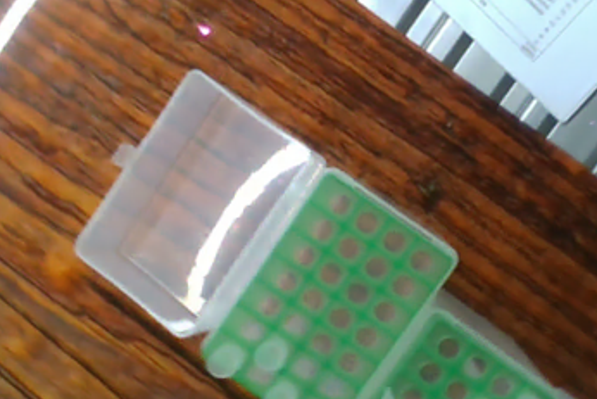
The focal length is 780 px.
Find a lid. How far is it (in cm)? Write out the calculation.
Location: (216, 180)
Endpoints: (128, 294), (257, 113)
Span in pixels = sqrt((257 - 128)^2 + (294 - 113)^2) = 222 px
Physical span: about 14.0 cm
Distance from the camera = focal length * physical span / span in pixels = 780 * 14.0 / 222 = 49.2 cm
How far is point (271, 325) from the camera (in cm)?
41.1
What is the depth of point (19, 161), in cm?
54.4
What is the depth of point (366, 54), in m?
0.532
